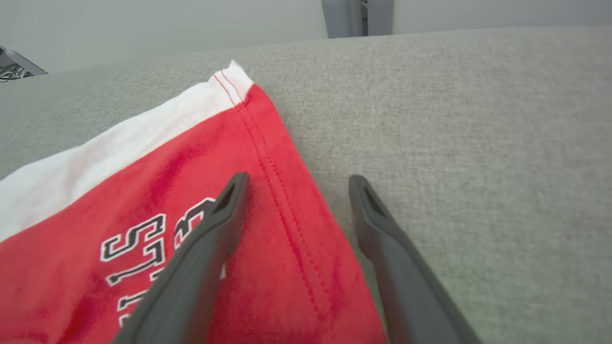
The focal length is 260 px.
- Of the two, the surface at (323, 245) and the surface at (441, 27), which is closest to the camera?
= surface at (323, 245)
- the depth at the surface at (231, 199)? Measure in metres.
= 0.089
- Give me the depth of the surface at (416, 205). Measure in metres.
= 0.102
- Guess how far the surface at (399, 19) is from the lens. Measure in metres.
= 0.396
